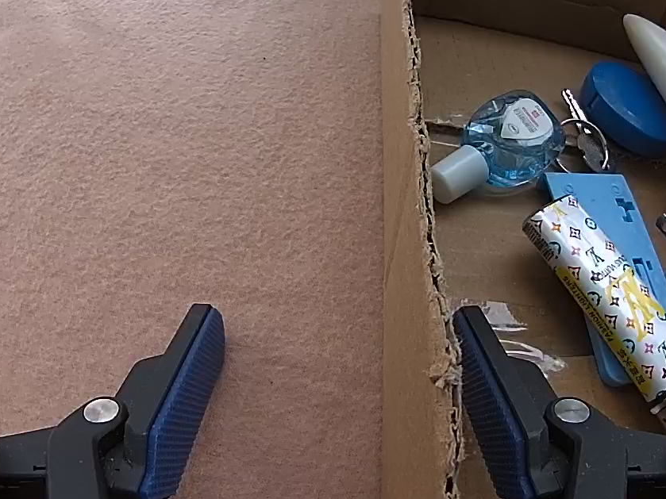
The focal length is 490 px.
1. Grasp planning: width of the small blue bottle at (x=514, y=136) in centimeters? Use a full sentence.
The small blue bottle at (x=514, y=136) is approximately 3 cm in width.
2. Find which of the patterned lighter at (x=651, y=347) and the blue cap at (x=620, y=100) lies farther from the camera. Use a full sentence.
In this photo, of the patterned lighter at (x=651, y=347) and the blue cap at (x=620, y=100), the more distant one is the blue cap.
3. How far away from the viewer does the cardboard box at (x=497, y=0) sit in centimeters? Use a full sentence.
The camera sees the cardboard box at (x=497, y=0) at a depth of 21 cm.
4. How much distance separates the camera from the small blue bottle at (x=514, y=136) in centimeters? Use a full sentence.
The estimated depth of the small blue bottle at (x=514, y=136) from the camera is 15 cm.
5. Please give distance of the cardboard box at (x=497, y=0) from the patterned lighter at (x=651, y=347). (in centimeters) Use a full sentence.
The distance separating the cardboard box at (x=497, y=0) and the patterned lighter at (x=651, y=347) is roughly 17 cm.
